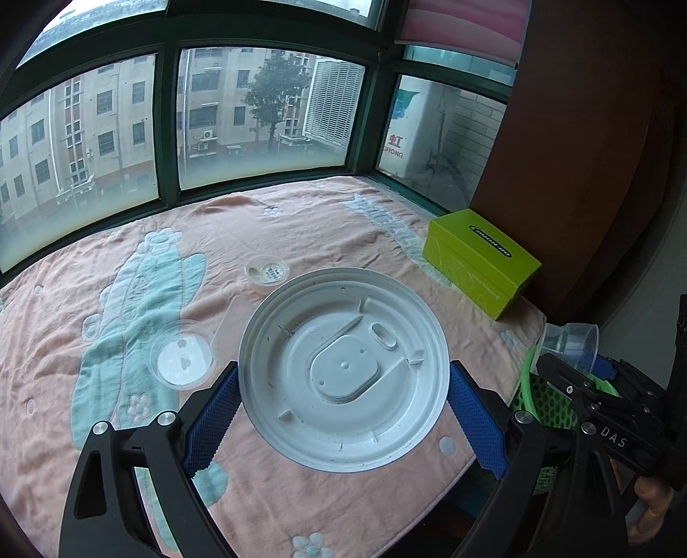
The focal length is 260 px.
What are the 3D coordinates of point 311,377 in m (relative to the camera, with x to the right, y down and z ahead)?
(-0.014, 0.038, 0.114)

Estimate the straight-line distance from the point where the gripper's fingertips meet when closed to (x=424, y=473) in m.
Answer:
0.200

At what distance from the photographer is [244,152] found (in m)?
0.607

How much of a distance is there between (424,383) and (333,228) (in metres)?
0.476

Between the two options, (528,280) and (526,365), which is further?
(528,280)

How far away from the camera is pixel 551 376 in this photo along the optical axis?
0.455 ft

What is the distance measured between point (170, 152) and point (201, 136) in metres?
0.092

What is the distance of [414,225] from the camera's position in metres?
0.625

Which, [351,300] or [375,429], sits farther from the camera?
[351,300]

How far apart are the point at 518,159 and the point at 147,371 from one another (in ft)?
2.325

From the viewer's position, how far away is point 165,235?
0.442 m

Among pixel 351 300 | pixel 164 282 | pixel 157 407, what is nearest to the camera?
pixel 351 300

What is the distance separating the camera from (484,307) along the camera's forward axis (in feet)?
1.408

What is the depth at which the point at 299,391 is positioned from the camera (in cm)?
11.1

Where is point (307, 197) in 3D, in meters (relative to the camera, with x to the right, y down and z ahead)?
(-0.089, -0.241, 0.641)

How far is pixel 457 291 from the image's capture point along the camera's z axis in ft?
1.506

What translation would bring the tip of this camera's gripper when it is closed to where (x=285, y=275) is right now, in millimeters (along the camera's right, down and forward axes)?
(-81, -58, 237)

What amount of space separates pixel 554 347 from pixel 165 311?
444 millimetres

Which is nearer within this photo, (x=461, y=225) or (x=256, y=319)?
(x=256, y=319)

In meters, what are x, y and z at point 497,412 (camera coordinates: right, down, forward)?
(0.053, 0.041, 0.072)

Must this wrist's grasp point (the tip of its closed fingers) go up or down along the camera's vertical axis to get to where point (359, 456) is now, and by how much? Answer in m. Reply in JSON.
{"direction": "down", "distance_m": 0.032}

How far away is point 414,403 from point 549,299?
0.532 metres

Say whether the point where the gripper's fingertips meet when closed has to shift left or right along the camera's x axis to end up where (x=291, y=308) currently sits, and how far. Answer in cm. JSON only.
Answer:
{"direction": "left", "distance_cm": 2.4}

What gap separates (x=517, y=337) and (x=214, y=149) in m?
0.789

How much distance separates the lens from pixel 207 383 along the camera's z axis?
261mm

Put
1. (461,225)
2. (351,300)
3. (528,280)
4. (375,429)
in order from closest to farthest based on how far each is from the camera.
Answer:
(375,429), (351,300), (528,280), (461,225)

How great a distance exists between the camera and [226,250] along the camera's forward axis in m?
0.435
